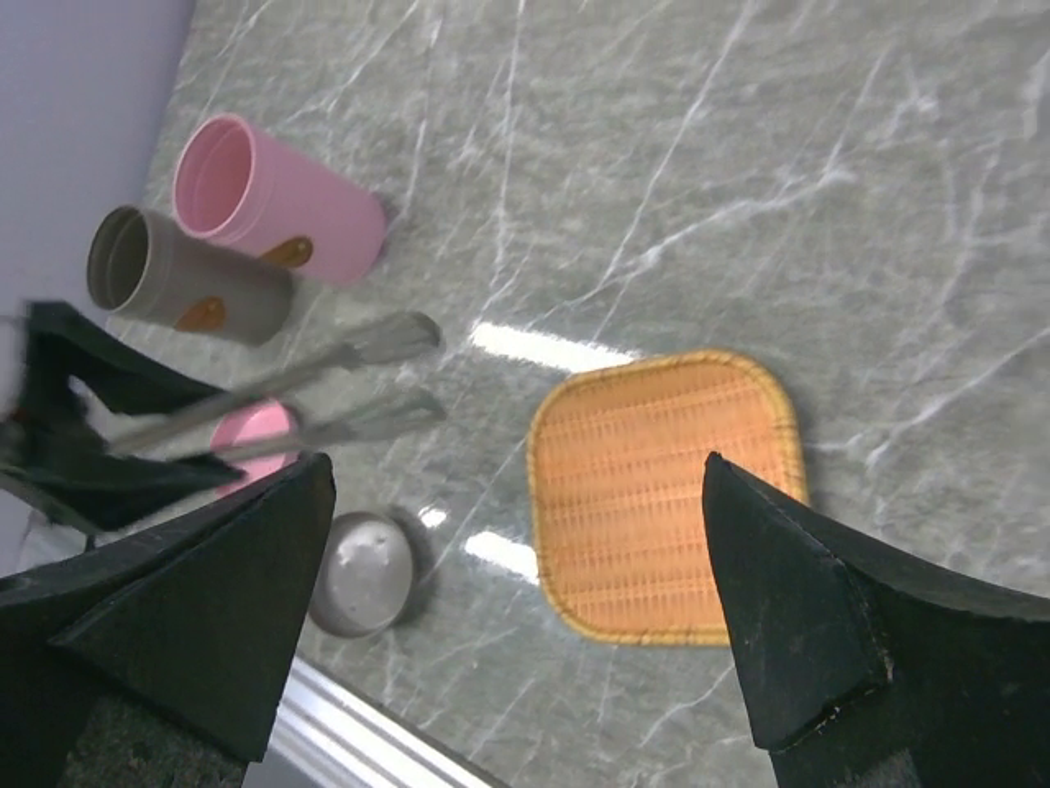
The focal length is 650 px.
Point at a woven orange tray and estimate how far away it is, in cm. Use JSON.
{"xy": [620, 439], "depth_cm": 48.8}
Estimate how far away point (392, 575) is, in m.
0.58
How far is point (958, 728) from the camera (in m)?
0.06
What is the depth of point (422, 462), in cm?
58.5
